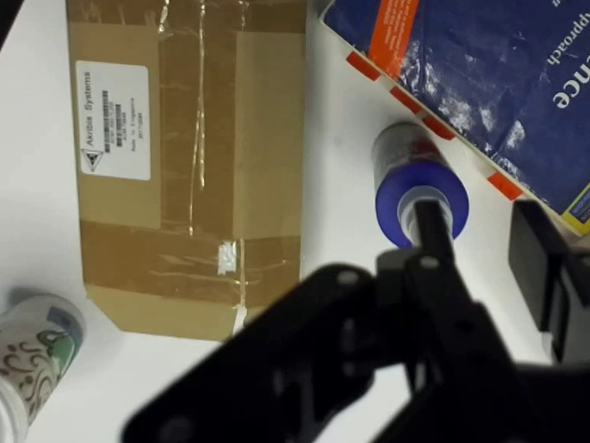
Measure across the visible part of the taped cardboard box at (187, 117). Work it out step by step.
Actual size ≈ 15.1 cm
Opposite edges: (72, 117), (303, 117)
Size in the image = 303 - 72 = 231 px
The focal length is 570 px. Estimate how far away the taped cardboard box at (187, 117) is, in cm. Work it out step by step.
Distance = focal length * actual size / size in the image = 570 * 15.1 / 231 = 37.3 cm
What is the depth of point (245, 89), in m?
0.36
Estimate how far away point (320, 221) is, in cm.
43.9
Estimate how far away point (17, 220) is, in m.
0.44
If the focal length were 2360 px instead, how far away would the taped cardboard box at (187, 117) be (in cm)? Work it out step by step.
Distance = focal length * actual size / size in the image = 2360 * 15.1 / 231 = 154.3 cm
